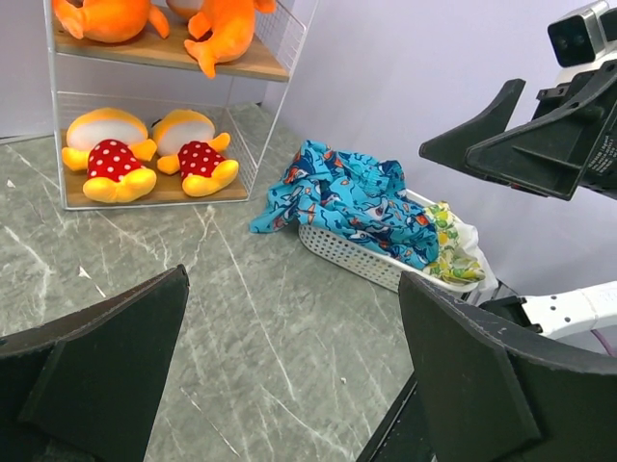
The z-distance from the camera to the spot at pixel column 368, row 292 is 67.0 cm.
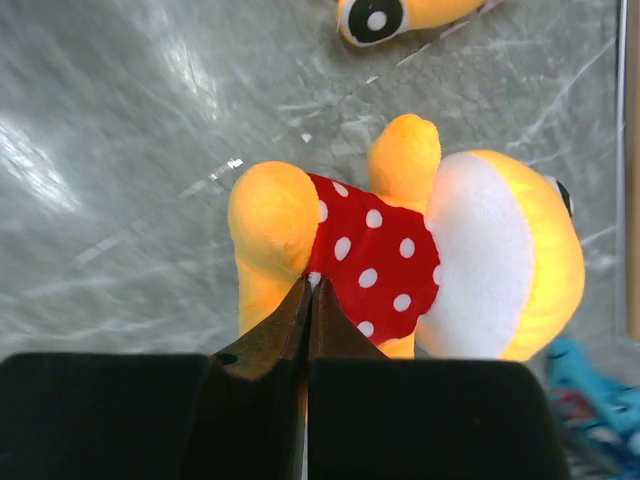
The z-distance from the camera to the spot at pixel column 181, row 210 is 22.1 cm.
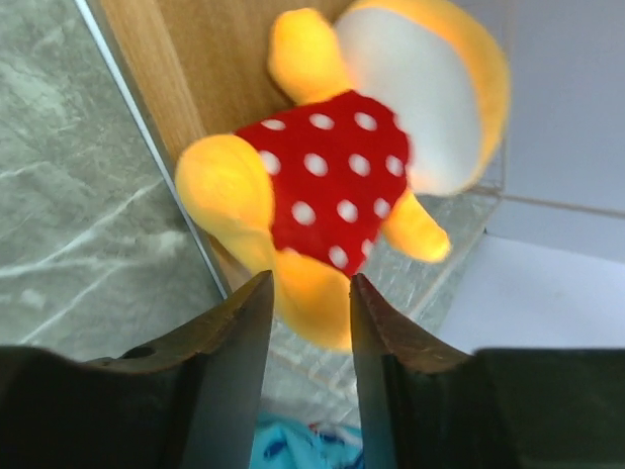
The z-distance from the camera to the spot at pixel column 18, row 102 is 13.6 cm.
